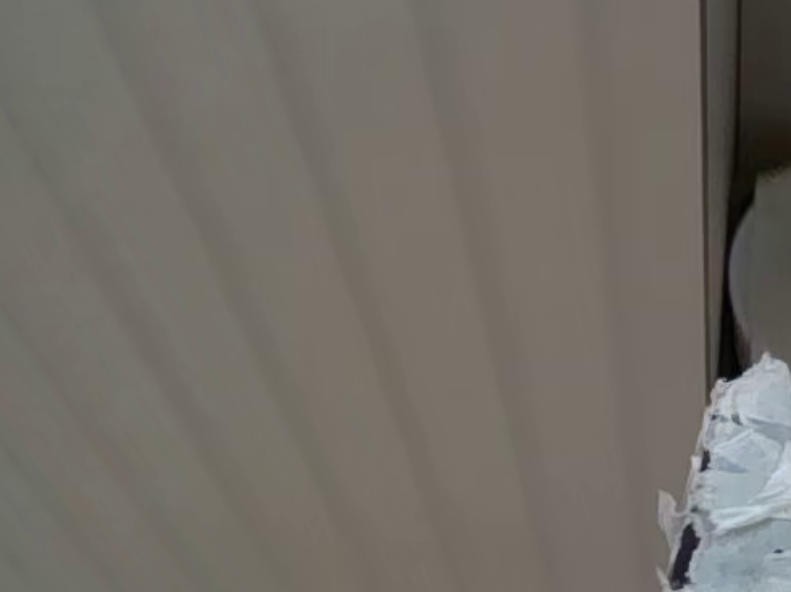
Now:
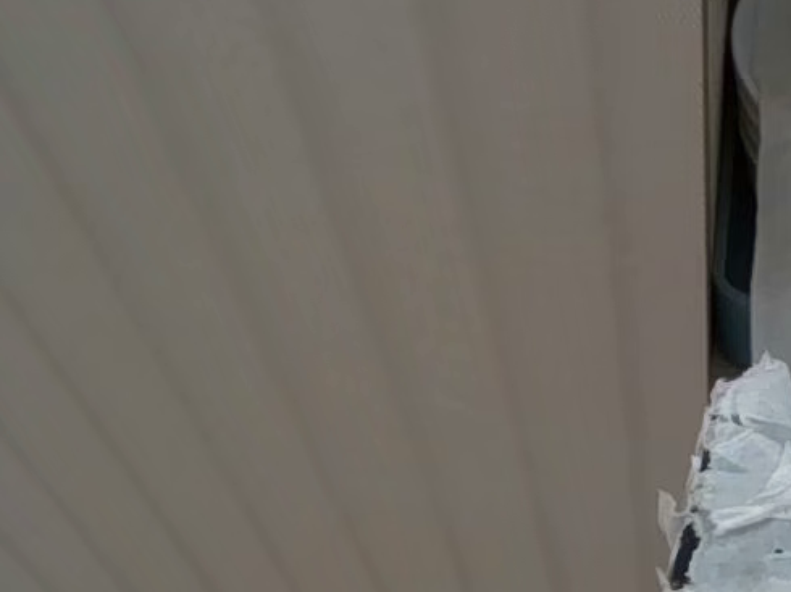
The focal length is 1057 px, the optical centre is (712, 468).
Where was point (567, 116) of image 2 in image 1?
[602, 426]
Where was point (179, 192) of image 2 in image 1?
[299, 464]
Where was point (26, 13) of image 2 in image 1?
[195, 359]
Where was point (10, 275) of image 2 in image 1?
[156, 510]
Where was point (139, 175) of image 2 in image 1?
[268, 453]
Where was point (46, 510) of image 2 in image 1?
out of view
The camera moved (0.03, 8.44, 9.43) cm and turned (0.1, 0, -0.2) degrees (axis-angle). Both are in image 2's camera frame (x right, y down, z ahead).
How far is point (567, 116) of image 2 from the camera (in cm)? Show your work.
Match in image 1: (602, 426)
Lens distortion: small
Without the rotation = (602, 426) rotated by (-0.1, 0, 0.2) degrees = (602, 427)
Shift in y = 427 − 116 = 311 px
Pixels from centre = 427 − 468 = -41 px
Depth = (focal length × move down − pixels from centre × move ahead) ÷ shift = (1057 × 8.44 − (-41) × 9.43) ÷ 311 = (8921.08 − (-386.63)) ÷ 311 = 9307.71 ÷ 311 = 29.9 cm
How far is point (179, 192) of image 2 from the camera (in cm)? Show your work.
Match in image 1: (299, 464)
Lens distortion: small
Without the rotation = (299, 464) rotated by (-0.1, 0, 0.2) degrees = (299, 464)
Shift in y = 464 − 192 = 272 px
Pixels from centre = 464 − 468 = -4 px
Depth = (focal length × move down − pixels from centre × move ahead) ÷ shift = (1057 × 8.44 − (-4) × 9.43) ÷ 272 = (8921.08 − (-37.72)) ÷ 272 = 8958.8 ÷ 272 = 32.9 cm
